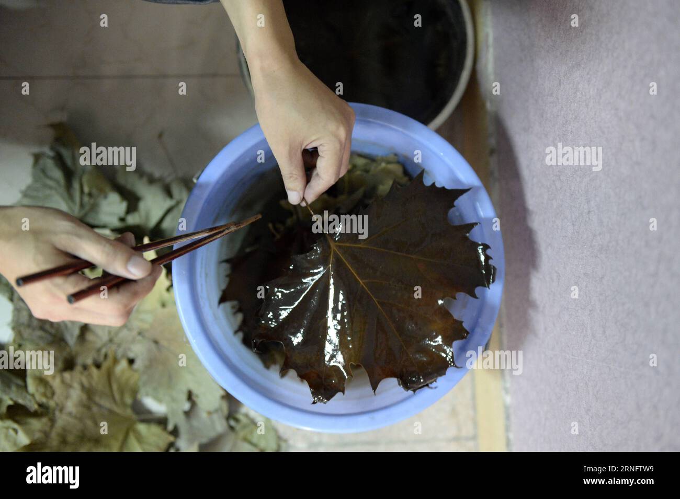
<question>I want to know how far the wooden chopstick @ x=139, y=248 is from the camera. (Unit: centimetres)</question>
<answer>61.7 cm</answer>
